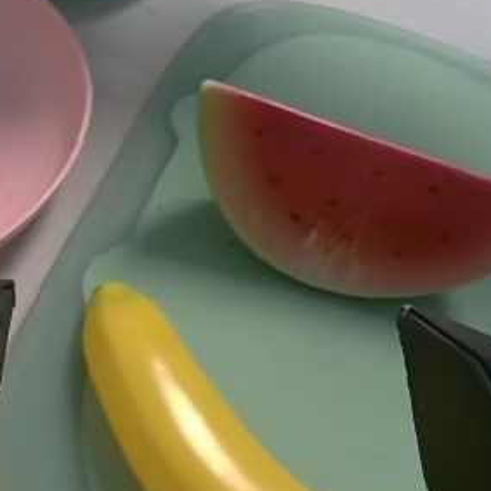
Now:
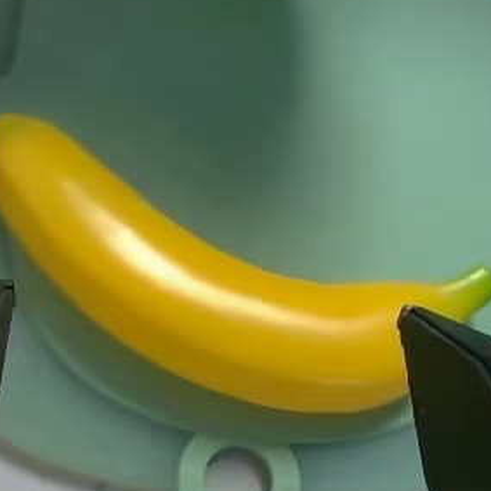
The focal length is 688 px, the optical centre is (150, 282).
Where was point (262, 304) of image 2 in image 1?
out of view
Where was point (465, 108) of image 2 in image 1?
out of view
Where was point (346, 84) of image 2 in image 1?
hidden
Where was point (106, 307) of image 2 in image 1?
[162, 483]
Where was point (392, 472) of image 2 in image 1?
out of view
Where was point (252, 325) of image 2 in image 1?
out of view
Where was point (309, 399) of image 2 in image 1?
out of view
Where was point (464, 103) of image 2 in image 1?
out of view
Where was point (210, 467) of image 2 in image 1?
out of view
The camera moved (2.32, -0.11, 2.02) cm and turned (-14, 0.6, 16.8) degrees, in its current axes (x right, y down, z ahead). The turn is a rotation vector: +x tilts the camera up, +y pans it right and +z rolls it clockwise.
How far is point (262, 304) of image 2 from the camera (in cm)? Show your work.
In image 1: out of view, so can't triangulate
Estimated depth ≈ 18.5 cm
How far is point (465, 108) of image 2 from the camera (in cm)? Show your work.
In image 1: out of view, so can't triangulate
Estimated depth ≈ 23.8 cm
